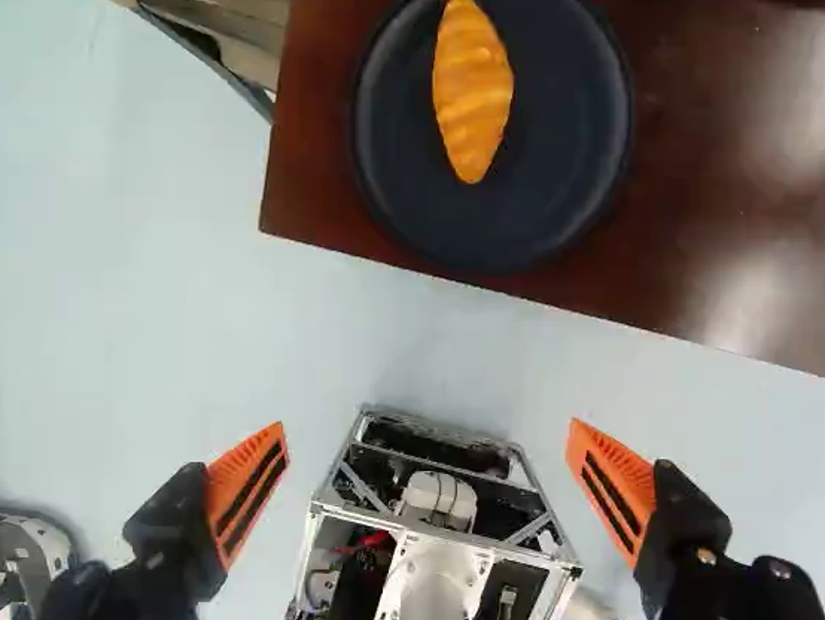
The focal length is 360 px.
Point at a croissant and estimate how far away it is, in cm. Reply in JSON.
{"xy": [474, 90], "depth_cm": 29.2}
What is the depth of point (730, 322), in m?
0.381
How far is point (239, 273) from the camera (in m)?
1.057
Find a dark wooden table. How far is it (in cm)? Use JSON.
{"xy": [666, 209], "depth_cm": 35.6}
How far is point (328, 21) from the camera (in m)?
0.322
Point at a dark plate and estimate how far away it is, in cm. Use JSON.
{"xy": [562, 164], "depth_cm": 34.5}
